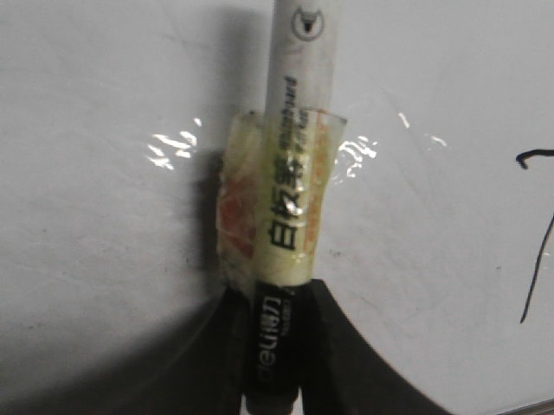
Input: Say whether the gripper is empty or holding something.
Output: holding something
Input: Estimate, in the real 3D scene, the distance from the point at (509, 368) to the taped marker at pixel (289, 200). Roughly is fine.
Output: 6 inches
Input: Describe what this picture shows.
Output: A gripper holds a white and black whiteboard marker over a shiny white surface with black lines drawn on the right.
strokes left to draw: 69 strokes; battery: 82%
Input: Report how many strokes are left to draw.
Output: 69 strokes
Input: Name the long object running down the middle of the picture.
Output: a whiteboard marker
